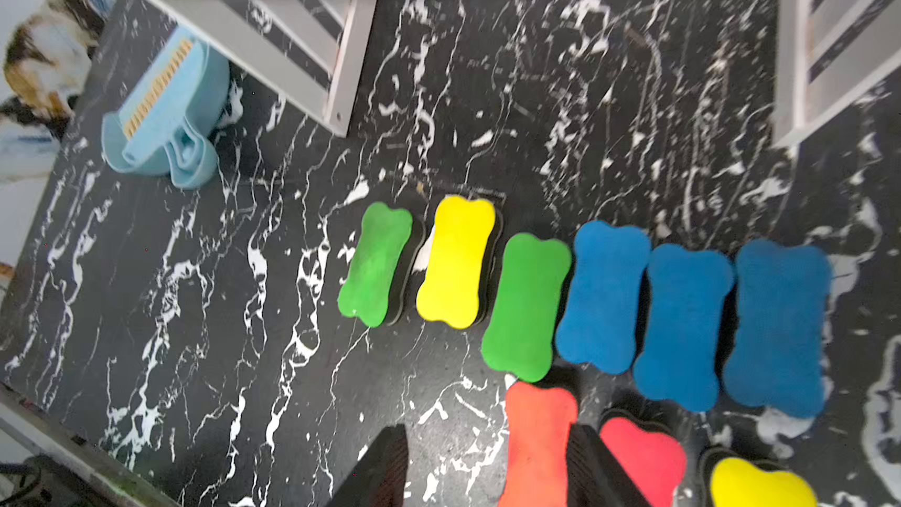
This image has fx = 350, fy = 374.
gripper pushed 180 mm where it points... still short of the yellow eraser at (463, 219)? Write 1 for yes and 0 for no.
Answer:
0
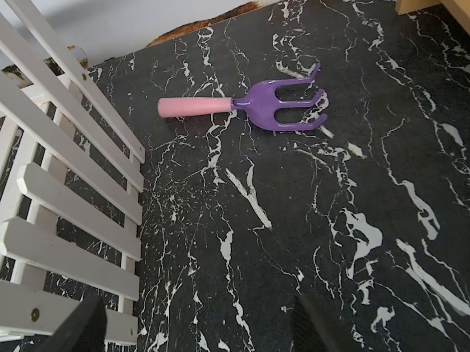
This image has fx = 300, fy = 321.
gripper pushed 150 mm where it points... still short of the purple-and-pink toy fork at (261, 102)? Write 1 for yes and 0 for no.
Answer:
1
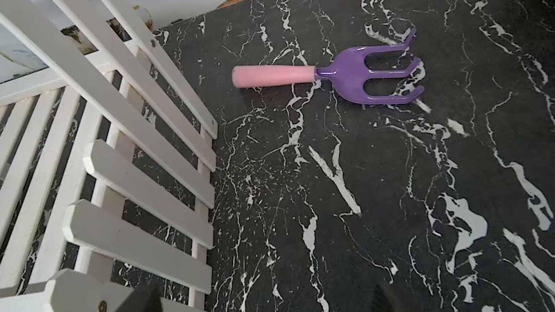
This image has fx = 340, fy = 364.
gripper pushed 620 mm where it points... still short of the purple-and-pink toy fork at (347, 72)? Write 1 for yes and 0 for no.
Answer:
0
